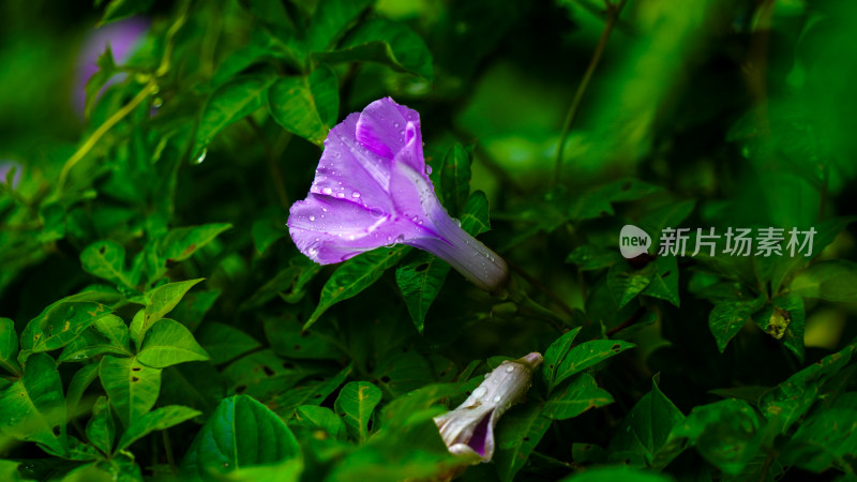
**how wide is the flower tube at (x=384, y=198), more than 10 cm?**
No.

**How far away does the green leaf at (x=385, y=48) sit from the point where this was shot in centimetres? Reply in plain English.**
Maybe 34 cm.

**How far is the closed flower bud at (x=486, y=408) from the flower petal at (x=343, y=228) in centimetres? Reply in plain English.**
The distance is about 7 cm.

